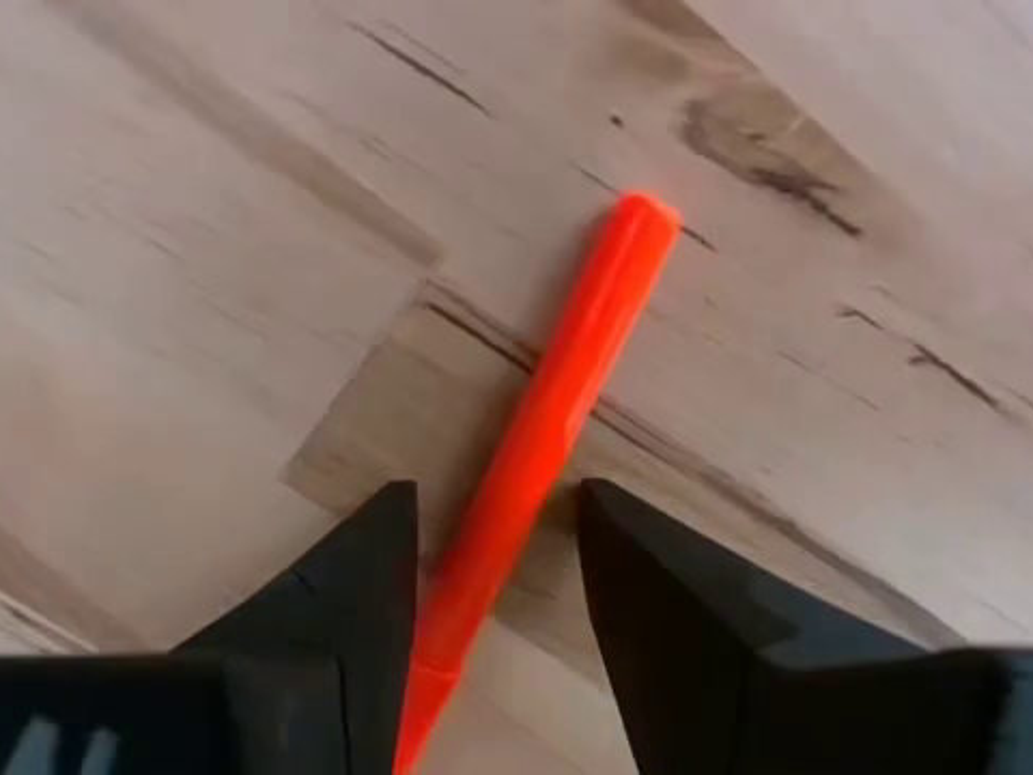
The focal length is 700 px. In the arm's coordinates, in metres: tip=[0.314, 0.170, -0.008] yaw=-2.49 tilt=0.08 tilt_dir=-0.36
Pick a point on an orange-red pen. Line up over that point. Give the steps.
Orange-red pen: pixel (567, 377)
Where the gripper would land: (508, 504)
Error right in the image: about 0.008 m
Error up in the image: about 0.022 m
Image right, in the arm's axes = (cos(yaw), sin(yaw)) = (cos(-2.49), sin(-2.49)) = (-0.795, -0.606)
Image up, in the arm's axes = (-sin(yaw), cos(yaw)) = (0.606, -0.795)
Move = error right * image right + error up * image up = 0.008 * (-0.795, -0.606) + 0.022 * (0.606, -0.795) = (0.007, -0.022) m
New position = tip + move = (0.314, 0.170) + (0.007, -0.022) = (0.321, 0.148) m
Distance to move = sqrt(0.007^2 + (-0.022)^2) = 0.023 m
Lined up already (within 0.02 m)? 0.023 >= 0.02, so no
